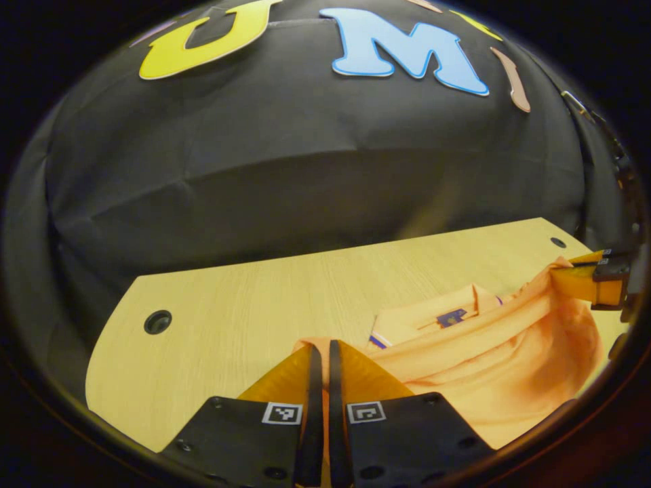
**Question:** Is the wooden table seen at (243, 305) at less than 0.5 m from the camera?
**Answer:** Yes.

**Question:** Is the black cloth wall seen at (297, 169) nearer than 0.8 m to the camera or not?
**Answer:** Yes.

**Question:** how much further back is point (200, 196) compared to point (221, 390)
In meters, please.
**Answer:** 0.164

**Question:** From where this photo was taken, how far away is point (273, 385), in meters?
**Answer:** 0.082

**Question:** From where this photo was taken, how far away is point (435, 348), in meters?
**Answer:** 0.167

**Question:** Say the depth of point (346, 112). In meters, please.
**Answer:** 0.276

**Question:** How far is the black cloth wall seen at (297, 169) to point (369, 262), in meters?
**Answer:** 0.198

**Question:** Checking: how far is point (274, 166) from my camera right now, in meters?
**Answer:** 0.307

